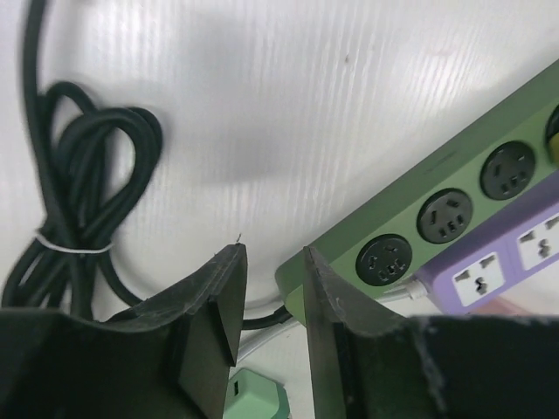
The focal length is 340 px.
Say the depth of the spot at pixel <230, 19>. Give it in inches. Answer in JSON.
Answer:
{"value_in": 6.6}
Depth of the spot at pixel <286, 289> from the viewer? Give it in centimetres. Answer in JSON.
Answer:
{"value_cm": 21.2}
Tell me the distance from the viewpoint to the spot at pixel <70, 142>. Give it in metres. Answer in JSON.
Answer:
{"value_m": 0.153}
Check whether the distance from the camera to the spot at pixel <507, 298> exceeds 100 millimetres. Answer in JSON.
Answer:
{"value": true}
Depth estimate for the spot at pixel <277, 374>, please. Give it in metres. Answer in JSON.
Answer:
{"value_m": 0.275}
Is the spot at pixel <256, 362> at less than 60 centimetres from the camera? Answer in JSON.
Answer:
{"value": true}
